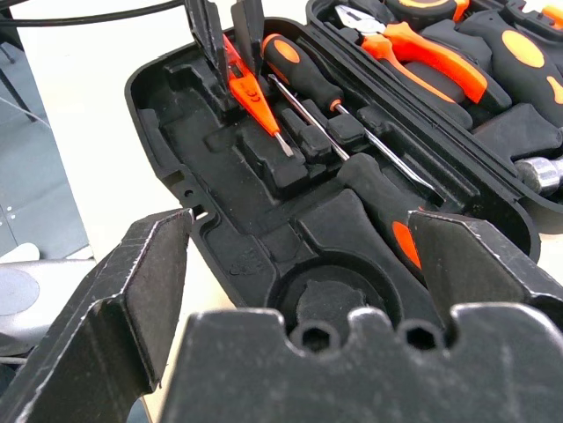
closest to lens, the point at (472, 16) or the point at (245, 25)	the point at (245, 25)
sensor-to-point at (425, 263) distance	3.7 inches
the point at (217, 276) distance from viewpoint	6.4 inches
